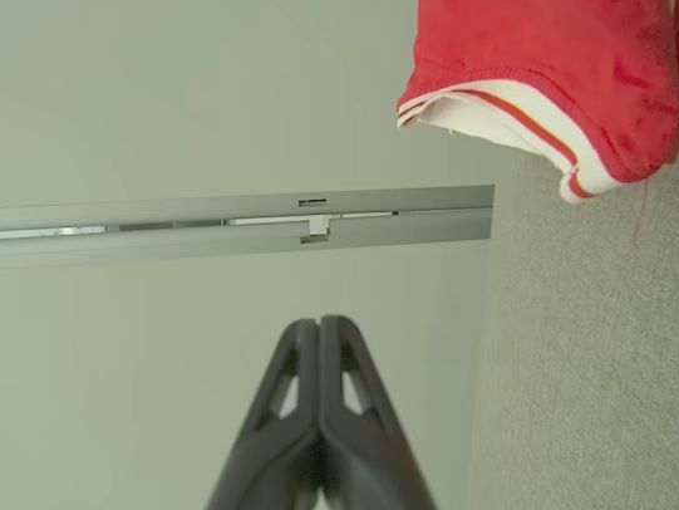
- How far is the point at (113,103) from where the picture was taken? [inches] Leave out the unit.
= 21.2
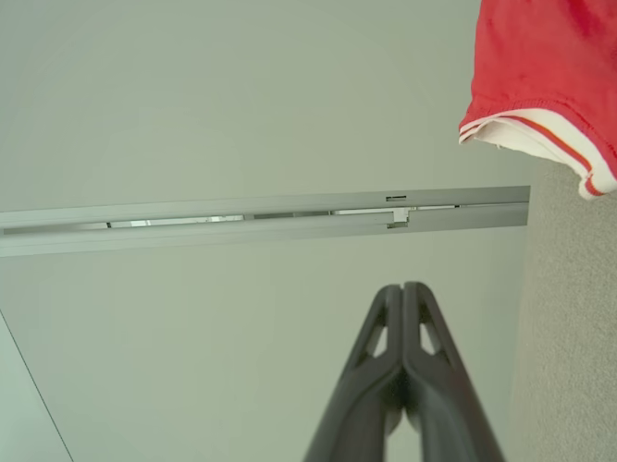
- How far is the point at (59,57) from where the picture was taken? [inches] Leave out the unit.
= 22.8
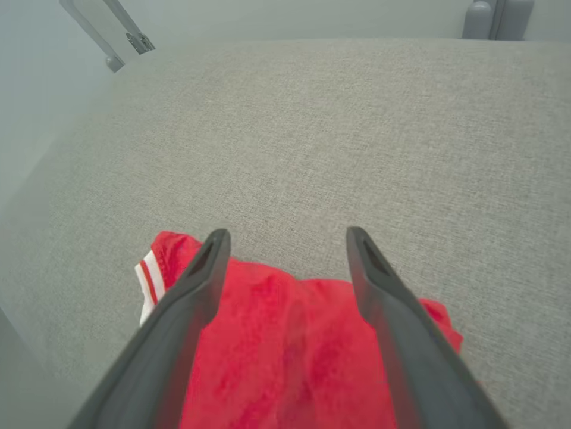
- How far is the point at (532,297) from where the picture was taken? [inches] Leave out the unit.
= 6.4
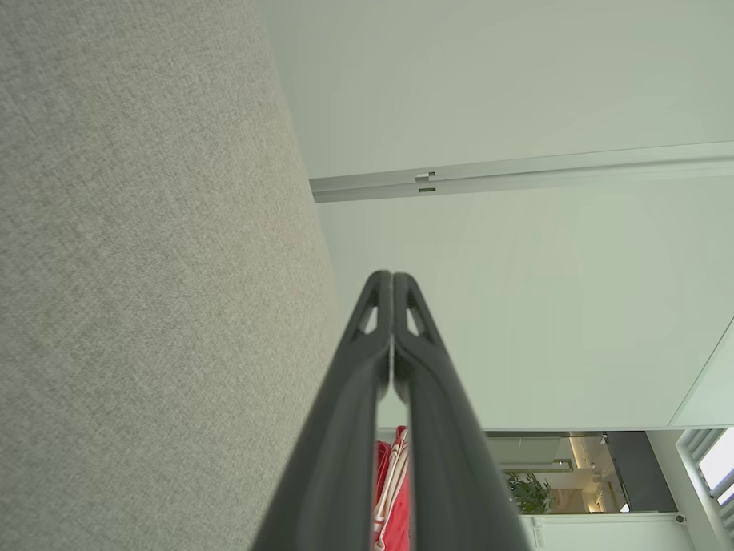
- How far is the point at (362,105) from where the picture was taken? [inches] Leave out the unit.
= 25.9
